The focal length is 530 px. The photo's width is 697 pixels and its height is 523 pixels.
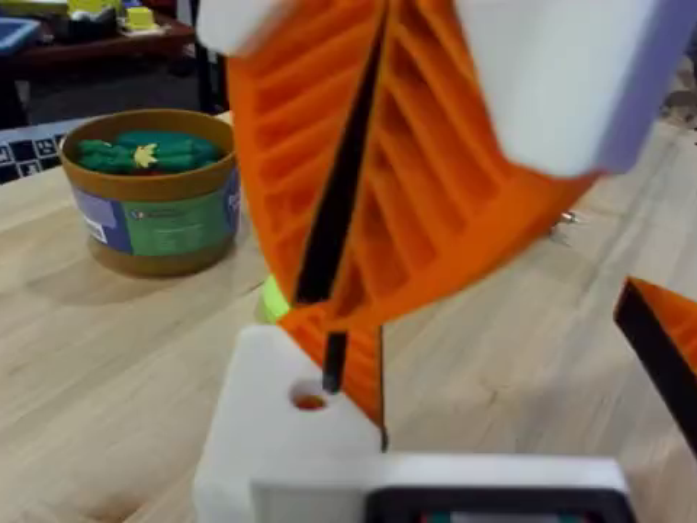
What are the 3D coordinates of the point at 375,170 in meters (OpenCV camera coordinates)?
(0.006, -0.020, 0.116)

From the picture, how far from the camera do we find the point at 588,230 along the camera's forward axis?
555 millimetres

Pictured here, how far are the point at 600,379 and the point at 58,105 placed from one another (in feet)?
11.026

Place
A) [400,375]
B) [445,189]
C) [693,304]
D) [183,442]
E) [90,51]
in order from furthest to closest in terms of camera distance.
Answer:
1. [90,51]
2. [400,375]
3. [183,442]
4. [693,304]
5. [445,189]

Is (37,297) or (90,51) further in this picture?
(90,51)

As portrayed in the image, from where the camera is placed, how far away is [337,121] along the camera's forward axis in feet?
0.401

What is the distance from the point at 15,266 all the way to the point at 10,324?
0.077m

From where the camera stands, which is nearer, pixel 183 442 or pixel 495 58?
pixel 495 58

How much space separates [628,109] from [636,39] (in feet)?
0.034

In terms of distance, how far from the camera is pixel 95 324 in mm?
406

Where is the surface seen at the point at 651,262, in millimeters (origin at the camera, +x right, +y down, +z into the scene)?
(302, 1, 512)

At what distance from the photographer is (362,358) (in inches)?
6.64

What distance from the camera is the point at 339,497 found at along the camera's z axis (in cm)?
9.9

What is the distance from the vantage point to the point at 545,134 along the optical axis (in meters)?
0.085

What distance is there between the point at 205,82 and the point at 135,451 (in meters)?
2.582

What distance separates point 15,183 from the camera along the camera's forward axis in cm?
57.4

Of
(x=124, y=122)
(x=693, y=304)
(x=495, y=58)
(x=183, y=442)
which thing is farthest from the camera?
(x=124, y=122)

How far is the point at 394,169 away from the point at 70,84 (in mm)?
3776

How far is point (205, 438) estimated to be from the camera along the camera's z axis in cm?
33.0

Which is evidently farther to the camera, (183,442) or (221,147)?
(221,147)

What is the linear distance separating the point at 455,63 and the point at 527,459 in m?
0.073

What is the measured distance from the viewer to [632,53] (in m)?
0.076

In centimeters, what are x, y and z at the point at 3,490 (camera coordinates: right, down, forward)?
(-18.8, 12.5, 29.9)
